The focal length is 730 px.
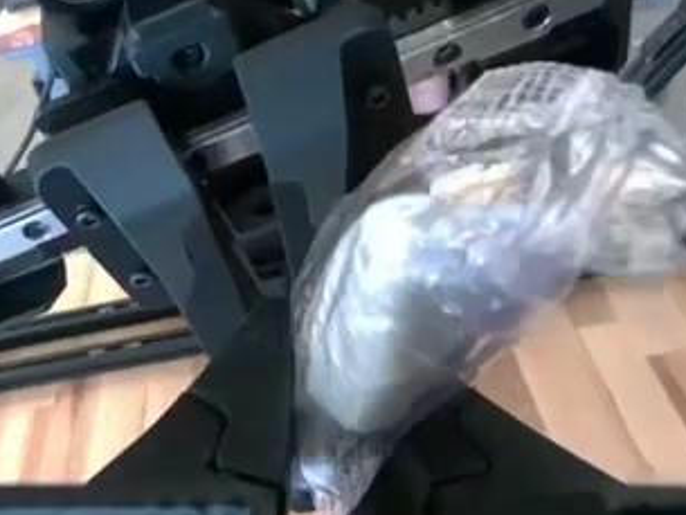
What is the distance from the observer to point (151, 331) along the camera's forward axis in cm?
67.2

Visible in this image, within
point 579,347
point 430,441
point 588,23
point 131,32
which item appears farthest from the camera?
point 579,347

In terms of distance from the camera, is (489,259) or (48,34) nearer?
(489,259)

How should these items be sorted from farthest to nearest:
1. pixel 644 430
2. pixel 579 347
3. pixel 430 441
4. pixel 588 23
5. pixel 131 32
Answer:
pixel 579 347, pixel 644 430, pixel 588 23, pixel 131 32, pixel 430 441

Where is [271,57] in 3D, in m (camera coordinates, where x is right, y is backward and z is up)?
(-0.014, -0.135, 0.038)

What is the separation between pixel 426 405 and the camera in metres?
0.07

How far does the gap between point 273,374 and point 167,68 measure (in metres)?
0.09

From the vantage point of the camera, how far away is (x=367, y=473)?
7.7 cm

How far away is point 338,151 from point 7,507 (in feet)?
0.35

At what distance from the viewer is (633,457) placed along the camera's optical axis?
20.79 inches

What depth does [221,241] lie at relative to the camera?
0.13 metres

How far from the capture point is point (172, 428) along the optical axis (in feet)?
0.22

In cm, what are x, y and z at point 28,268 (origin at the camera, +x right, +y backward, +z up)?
(-8.2, -18.1, -0.3)

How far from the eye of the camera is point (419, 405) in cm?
7.4

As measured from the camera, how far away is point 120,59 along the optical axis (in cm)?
14.8

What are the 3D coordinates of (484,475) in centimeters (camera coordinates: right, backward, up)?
(1.1, -6.3, -1.8)

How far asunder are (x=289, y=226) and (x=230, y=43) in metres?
0.04

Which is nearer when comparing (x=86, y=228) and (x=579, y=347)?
(x=86, y=228)

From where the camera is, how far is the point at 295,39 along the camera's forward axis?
0.14 m

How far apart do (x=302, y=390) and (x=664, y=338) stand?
57.1cm

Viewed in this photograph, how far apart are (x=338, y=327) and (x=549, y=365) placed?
0.55 m

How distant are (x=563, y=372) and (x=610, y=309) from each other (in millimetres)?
77

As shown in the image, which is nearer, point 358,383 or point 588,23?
point 358,383
